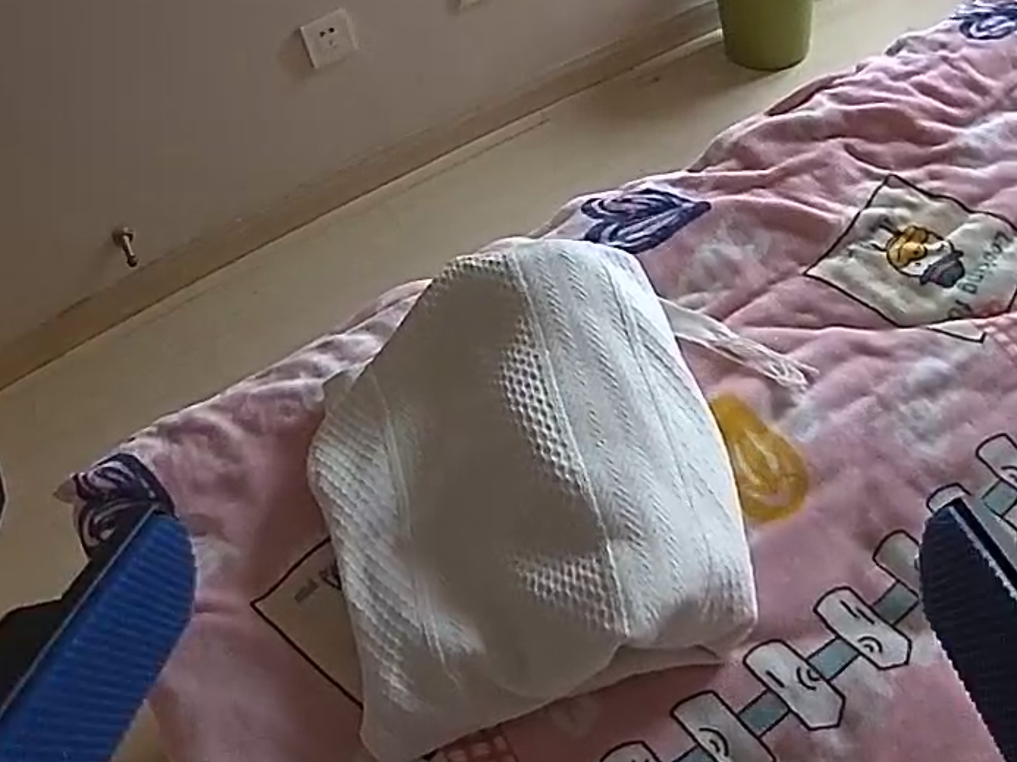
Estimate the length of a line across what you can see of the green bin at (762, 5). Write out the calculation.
True size ≈ 18.7 cm
Opposite edges: (719, 13), (812, 13)
Size in pixels = 812 - 719 = 93 px
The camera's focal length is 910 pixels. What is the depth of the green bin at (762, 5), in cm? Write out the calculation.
Distance = focal length * true size / size in pixels = 910 * 18.7 / 93 = 183.0 cm
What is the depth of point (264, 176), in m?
1.649
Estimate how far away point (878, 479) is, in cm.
66.2
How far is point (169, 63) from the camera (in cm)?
142.3
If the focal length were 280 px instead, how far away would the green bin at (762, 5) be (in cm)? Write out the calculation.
Distance = focal length * true size / size in pixels = 280 * 18.7 / 93 = 56.3 cm
